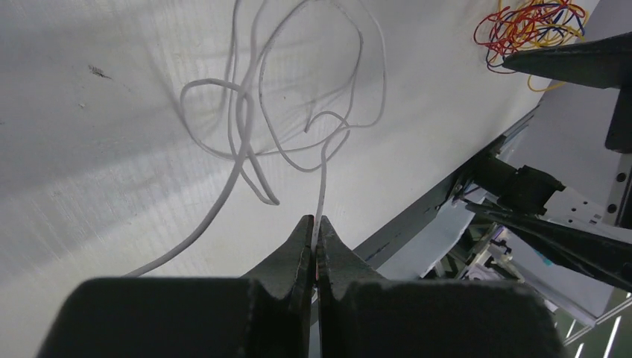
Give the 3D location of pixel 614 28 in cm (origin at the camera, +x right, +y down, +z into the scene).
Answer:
(57.8, -29.6, 62.1)

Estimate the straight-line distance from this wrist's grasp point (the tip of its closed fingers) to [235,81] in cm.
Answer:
7.7

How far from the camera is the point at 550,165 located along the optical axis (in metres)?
0.83

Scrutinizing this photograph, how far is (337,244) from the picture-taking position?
0.332 ft

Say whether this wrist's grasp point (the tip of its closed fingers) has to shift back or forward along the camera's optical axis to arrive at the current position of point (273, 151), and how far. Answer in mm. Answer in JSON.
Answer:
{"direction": "forward", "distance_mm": 52}

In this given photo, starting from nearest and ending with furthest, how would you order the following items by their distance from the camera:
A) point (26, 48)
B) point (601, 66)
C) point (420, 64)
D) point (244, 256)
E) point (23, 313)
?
point (26, 48), point (23, 313), point (601, 66), point (244, 256), point (420, 64)

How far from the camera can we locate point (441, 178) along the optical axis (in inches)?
19.77

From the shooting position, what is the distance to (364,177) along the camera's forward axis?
0.31 metres

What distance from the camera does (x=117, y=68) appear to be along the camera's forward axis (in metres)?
0.12

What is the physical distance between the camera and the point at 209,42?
13.4 cm

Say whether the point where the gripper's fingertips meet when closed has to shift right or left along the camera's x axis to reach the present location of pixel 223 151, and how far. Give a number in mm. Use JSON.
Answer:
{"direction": "left", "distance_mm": 51}

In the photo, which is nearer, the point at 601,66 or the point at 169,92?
the point at 169,92

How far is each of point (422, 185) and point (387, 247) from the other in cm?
12.5

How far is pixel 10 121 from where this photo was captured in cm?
10.3

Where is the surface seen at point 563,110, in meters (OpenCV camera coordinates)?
(0.582, -0.165, 0.755)

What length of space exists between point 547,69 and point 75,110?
0.25m

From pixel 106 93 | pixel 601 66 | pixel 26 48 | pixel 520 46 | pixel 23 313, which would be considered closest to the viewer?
pixel 26 48

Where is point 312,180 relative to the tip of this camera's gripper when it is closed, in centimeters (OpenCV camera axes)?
(-0.5, -1.8, 10.1)

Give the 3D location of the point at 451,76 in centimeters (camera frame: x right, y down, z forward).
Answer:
(13.1, -10.4, 32.0)

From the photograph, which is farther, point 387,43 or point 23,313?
point 387,43

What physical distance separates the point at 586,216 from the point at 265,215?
0.53 meters

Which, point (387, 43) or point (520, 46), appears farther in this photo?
point (520, 46)

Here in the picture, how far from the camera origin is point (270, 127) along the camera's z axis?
18.7 centimetres

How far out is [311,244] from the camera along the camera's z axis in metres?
0.10

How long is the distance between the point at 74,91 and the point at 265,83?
0.271 feet

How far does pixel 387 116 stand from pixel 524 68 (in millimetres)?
105

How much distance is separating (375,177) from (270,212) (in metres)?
0.13
